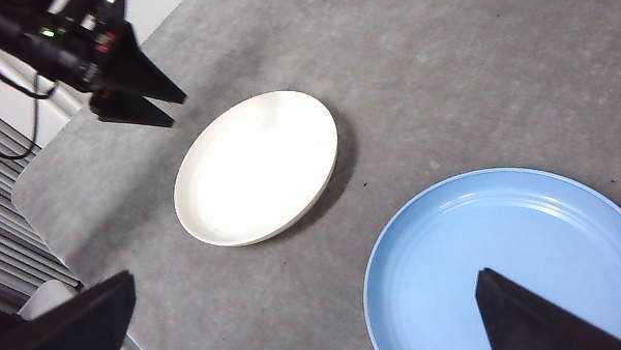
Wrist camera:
When the white plate at (259, 166) is moved over to the blue plate at (535, 226), does it end up farther from the camera or closer to it?

closer

is the white plate at (259, 166) sitting to the right of the fingers?

no

What lateral direction in this image must the blue plate at (535, 226) travel to become aligned with the gripper?

left

